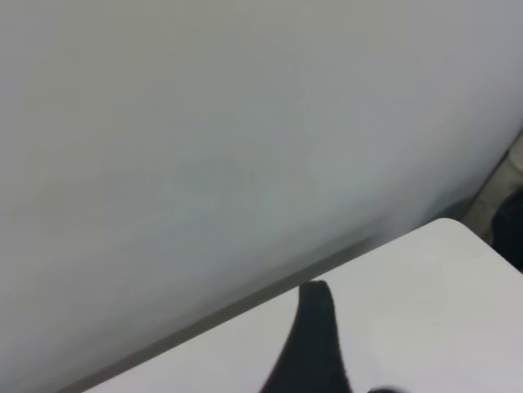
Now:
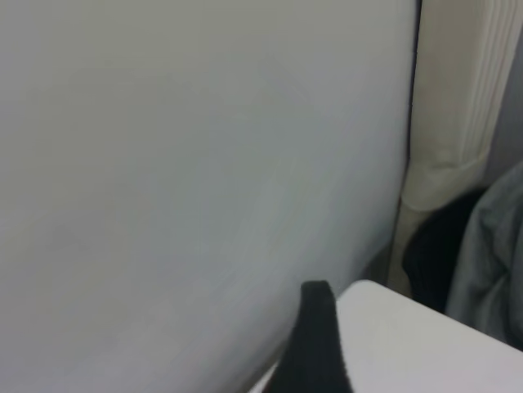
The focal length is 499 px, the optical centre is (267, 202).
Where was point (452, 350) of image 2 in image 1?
out of view
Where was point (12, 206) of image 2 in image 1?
out of view
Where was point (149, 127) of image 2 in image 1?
out of view
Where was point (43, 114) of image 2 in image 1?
out of view
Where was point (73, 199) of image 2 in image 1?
out of view
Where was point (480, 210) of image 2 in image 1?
out of view
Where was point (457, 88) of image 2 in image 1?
out of view
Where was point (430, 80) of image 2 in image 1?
out of view
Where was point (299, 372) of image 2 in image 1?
on the gripper
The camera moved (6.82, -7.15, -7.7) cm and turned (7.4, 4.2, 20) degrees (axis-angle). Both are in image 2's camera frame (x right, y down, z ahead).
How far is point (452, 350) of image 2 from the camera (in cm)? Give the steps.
Same point in image 1: out of view, so can't triangulate
Estimated depth ≈ 64.1 cm
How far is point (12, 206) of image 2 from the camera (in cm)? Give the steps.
Same point in image 1: out of view, so can't triangulate
Estimated depth ≈ 30.3 cm
